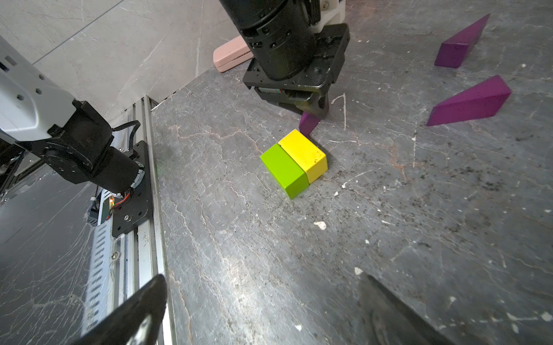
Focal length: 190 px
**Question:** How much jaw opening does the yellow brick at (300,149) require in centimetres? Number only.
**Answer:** 2.9

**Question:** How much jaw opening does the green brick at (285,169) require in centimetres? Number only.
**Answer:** 3.0

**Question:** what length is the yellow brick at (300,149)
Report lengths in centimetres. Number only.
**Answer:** 6.4

